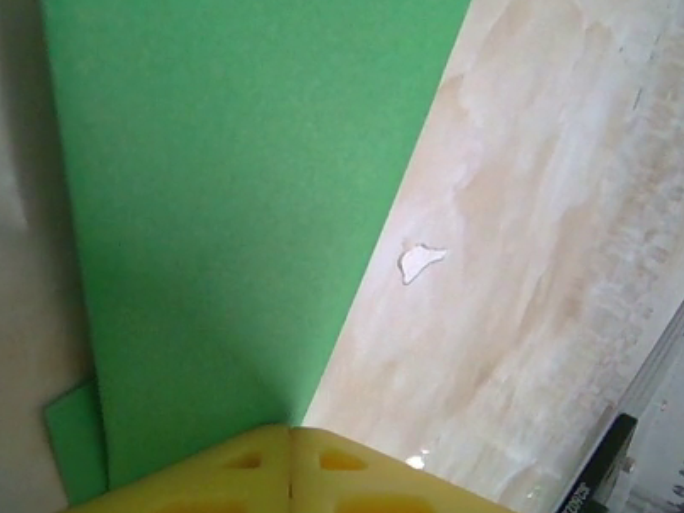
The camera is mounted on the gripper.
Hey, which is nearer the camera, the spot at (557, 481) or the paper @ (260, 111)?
The paper @ (260, 111) is the nearer one.
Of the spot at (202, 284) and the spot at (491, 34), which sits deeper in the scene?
The spot at (491, 34) is further.
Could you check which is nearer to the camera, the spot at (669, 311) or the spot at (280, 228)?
The spot at (280, 228) is closer.
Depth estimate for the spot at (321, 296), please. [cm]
Its depth is about 8.3cm.
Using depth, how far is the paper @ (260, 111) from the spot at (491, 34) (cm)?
Close to 5.7cm.
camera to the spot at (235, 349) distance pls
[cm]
Looks like 7.4cm.
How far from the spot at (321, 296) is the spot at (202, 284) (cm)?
About 2.1cm.
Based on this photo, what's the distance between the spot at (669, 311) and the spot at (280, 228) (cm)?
Approximately 44.2cm.
